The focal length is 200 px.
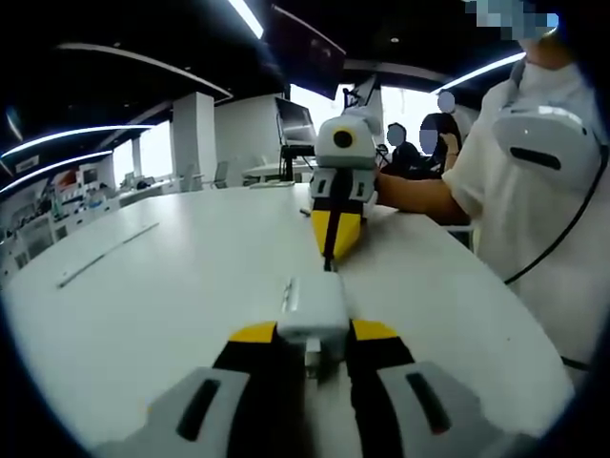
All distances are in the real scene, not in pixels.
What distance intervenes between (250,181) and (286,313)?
2501 millimetres

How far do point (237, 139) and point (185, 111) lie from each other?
163.3 cm

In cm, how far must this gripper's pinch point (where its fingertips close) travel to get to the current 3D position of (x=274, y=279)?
6.2

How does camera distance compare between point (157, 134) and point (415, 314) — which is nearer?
point (415, 314)

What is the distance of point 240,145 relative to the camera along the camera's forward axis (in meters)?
4.531

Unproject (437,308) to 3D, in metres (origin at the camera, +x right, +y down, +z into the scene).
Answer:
(0.099, 0.062, 0.122)

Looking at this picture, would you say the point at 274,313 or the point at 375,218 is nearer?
the point at 274,313

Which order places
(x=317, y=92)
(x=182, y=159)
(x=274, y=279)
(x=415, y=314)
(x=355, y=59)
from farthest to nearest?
(x=182, y=159), (x=355, y=59), (x=317, y=92), (x=274, y=279), (x=415, y=314)

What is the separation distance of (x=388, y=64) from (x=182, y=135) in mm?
4499

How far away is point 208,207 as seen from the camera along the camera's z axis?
0.478m

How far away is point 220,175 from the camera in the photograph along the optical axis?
311.2 centimetres

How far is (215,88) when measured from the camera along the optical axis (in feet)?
10.584

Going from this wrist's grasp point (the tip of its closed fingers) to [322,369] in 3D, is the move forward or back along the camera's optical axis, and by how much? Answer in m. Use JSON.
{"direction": "back", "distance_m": 0.038}

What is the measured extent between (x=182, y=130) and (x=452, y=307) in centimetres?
465.2

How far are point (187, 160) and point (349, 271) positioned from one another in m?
4.381

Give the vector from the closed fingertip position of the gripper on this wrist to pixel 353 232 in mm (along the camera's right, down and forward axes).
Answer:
(46, -46, 70)

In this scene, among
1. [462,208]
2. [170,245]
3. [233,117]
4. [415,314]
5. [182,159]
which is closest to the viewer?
[415,314]

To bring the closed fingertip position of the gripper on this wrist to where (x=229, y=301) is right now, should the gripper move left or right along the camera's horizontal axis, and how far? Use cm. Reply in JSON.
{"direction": "left", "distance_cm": 6.3}

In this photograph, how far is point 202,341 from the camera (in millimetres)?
107

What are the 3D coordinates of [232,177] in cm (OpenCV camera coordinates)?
(-163.4, -106.7, 397.6)

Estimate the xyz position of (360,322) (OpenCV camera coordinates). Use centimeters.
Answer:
(2.8, 5.1, 9.8)

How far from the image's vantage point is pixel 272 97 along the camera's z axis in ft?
13.639

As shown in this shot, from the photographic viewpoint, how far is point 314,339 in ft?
0.280

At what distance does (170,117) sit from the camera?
13.620 feet

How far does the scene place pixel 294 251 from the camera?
0.230 m

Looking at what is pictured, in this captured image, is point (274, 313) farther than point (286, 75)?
No

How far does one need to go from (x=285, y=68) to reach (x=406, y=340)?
3.249 feet
